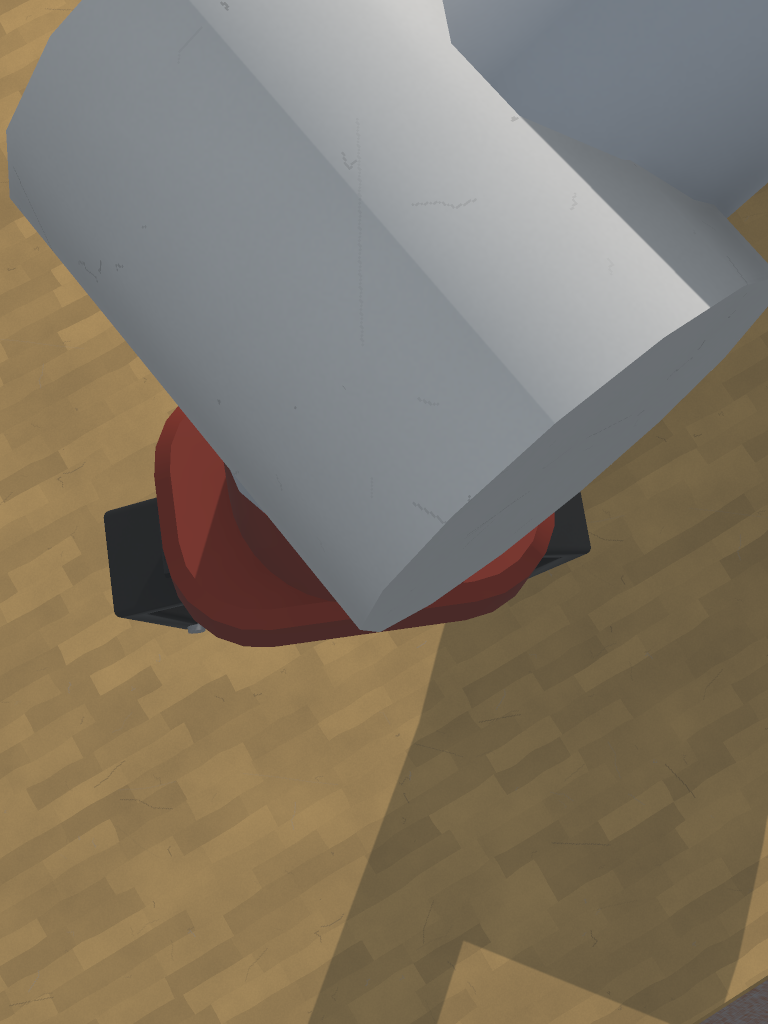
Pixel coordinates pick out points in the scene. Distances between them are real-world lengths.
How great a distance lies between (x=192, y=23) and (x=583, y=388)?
67mm

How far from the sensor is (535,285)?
0.619ft

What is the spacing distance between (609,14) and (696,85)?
0.014 metres

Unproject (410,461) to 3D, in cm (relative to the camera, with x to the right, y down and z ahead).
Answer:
(0.3, -0.6, 19.1)

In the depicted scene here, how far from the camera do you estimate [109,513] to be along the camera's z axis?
0.391 m

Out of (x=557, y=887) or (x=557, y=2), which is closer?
(x=557, y=2)

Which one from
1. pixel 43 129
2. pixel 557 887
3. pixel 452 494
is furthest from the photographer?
pixel 557 887

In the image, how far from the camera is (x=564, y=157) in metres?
0.196

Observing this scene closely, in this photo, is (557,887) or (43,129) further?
(557,887)

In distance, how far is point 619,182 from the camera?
198mm

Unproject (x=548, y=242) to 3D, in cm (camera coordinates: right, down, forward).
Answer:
(2.0, -3.2, 19.0)

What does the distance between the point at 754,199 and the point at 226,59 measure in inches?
28.86

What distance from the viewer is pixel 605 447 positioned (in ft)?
0.769

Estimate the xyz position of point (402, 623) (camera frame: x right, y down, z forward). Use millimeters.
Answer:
(4, 25, 360)

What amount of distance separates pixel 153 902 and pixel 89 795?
6.3 cm

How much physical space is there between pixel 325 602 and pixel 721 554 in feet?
1.740

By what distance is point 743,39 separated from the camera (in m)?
0.197

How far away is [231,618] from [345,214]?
164 millimetres

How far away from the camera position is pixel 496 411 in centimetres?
18.7

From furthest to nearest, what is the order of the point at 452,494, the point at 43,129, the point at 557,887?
1. the point at 557,887
2. the point at 43,129
3. the point at 452,494

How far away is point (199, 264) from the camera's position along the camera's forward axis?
0.659ft

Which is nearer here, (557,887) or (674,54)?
(674,54)

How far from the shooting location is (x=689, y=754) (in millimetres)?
812
